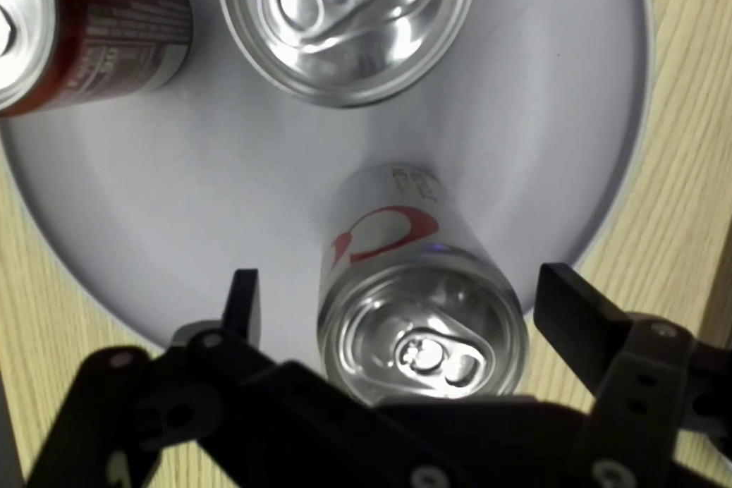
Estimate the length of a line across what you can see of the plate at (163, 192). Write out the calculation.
Real span ≈ 25.9 cm
Edge pixels: (13, 174), (626, 174)
Span in the image = 626 - 13 = 613 px
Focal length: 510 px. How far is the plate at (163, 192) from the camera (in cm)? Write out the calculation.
Distance from the camera = focal length * real span / span in the image = 510 * 25.9 / 613 = 21.5 cm
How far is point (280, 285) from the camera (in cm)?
24.7
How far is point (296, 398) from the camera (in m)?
0.09
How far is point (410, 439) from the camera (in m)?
0.08
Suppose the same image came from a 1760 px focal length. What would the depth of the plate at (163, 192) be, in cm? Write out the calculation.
Distance from the camera = focal length * real span / span in the image = 1760 * 25.9 / 613 = 74.4 cm
